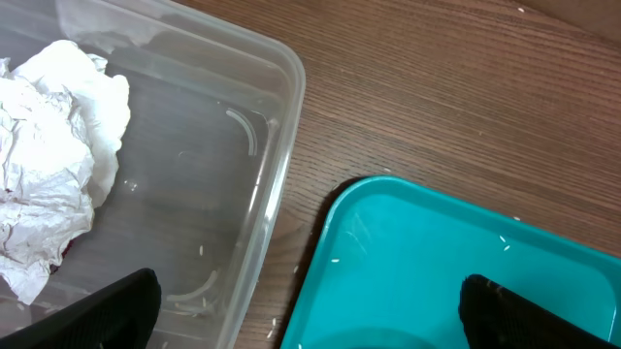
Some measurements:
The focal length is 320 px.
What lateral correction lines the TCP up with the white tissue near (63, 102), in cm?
Should be 14.6 centimetres to the left.
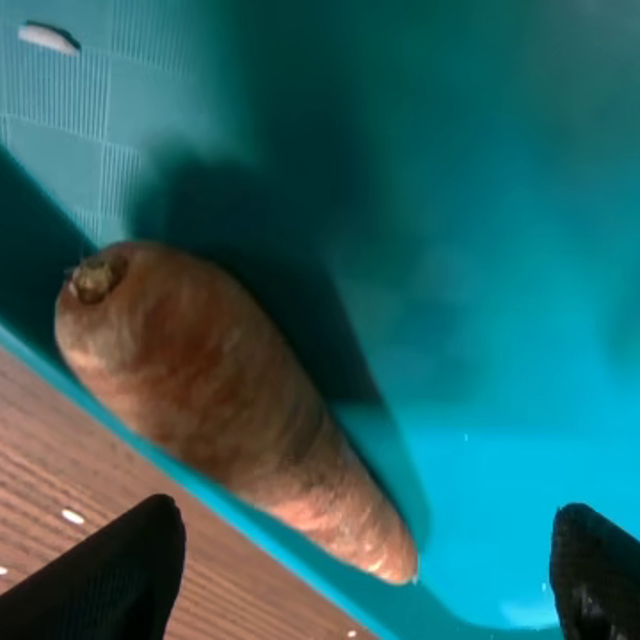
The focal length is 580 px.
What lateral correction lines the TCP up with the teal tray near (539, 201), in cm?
Should be 2.8 centimetres to the right.
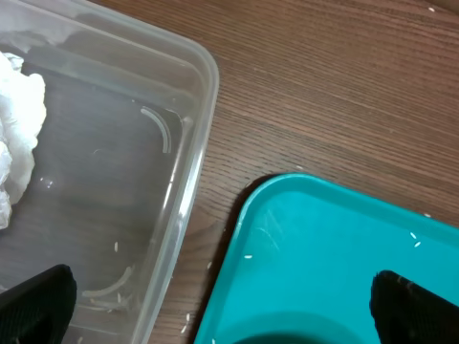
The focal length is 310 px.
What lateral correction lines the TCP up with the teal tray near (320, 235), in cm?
Should be 8.2 centimetres to the right.
